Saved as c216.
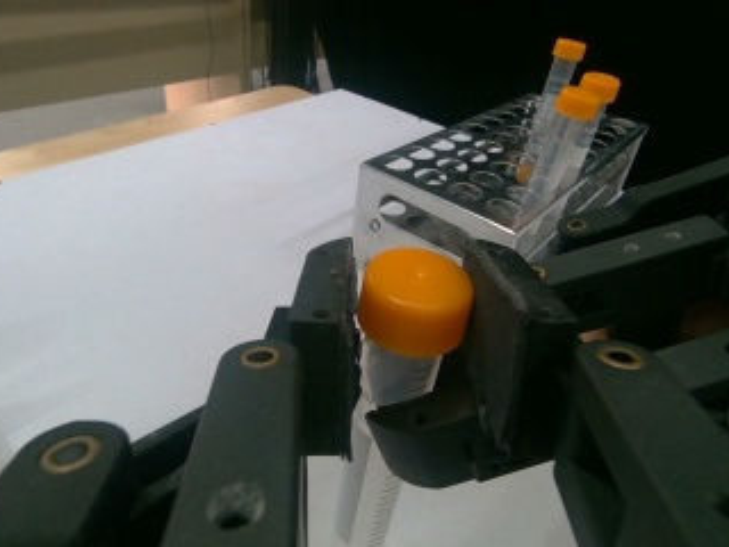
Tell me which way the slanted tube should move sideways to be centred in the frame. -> left
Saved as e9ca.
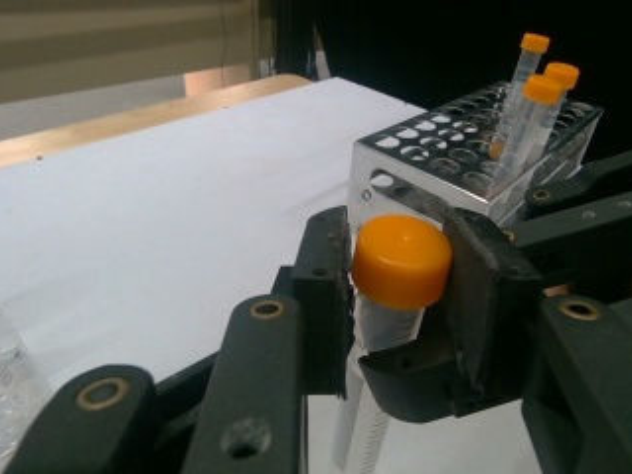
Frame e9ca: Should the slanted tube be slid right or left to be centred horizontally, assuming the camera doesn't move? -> left
